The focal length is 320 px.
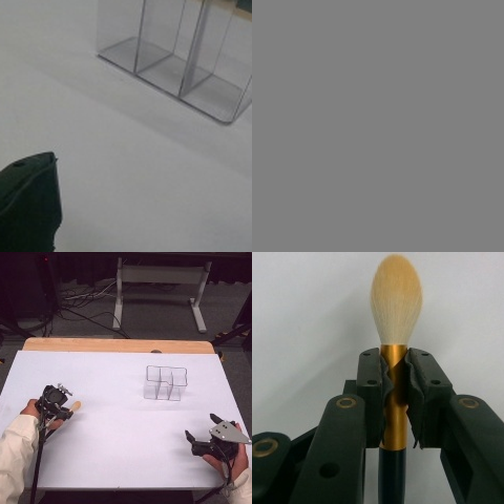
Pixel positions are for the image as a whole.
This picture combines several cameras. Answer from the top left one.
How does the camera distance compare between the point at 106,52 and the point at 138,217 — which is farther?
the point at 106,52

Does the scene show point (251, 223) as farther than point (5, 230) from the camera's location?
Yes

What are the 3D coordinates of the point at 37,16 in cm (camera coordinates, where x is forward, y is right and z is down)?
(31.3, -7.9, -10.0)

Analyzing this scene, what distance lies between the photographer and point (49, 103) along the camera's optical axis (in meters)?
0.219

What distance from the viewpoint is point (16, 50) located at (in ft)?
0.863

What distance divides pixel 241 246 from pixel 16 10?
0.922 feet

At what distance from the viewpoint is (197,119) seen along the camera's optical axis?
225 millimetres

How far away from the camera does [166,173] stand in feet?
0.601

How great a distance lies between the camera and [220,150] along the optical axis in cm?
20.3

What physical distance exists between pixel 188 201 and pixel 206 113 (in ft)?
0.266

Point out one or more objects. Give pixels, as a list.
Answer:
- clear plastic organiser (194,34)

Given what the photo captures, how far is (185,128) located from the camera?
21.7 centimetres

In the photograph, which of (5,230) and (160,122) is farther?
(160,122)

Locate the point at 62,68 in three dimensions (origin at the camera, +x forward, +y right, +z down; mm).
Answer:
(253, -47, -43)

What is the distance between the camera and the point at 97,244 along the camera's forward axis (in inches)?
5.75

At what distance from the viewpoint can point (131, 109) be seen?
22.5 centimetres

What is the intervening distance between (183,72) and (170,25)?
32 mm

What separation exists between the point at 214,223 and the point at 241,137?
0.079 metres
